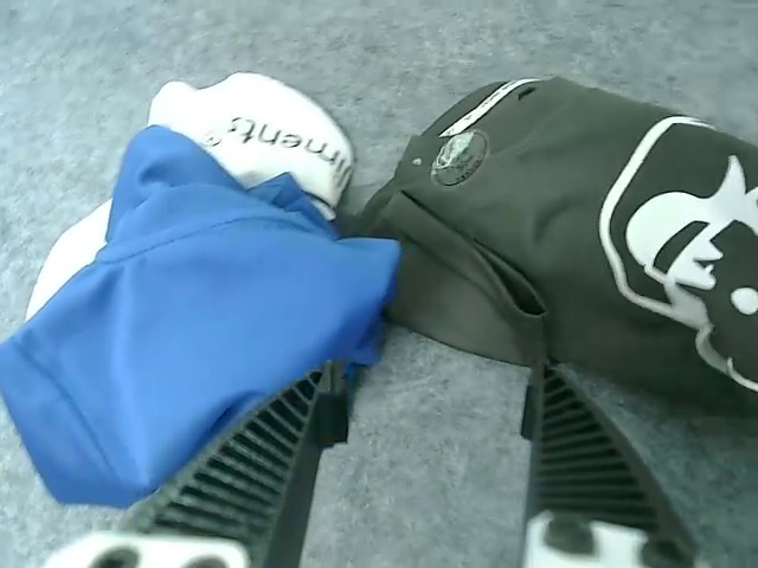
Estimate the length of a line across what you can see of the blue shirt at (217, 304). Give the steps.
Physical span ≈ 18.1 cm
Opposite edges: (90, 503), (296, 184)
Span in the image = √((296 - 90)² + (503 - 184)²) = 380 px
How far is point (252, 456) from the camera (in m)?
0.097
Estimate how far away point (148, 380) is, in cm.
21.0
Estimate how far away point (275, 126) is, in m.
0.314
